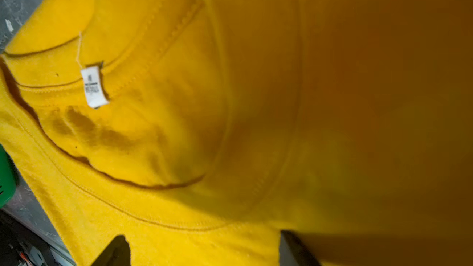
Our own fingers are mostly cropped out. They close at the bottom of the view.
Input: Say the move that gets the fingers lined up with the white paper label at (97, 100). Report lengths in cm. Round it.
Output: left 5, up 4
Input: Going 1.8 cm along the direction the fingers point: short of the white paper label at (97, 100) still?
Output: yes
